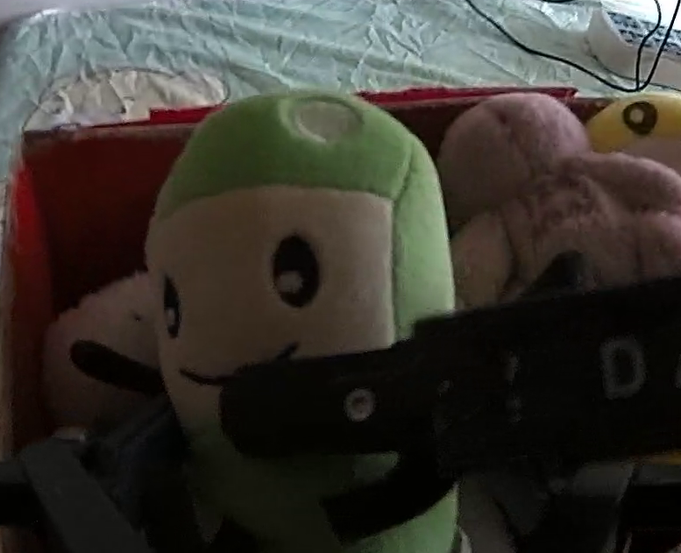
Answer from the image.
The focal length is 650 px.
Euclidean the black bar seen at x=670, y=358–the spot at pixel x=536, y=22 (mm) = 654
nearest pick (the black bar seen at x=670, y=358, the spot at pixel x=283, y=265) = black bar seen at x=670, y=358
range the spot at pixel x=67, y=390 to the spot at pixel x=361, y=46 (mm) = 449
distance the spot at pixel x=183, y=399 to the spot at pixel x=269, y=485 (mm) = 24
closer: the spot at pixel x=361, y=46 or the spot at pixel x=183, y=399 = spot at pixel x=183, y=399
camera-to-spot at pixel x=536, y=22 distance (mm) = 630
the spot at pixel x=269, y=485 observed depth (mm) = 121
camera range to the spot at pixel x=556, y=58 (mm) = 572
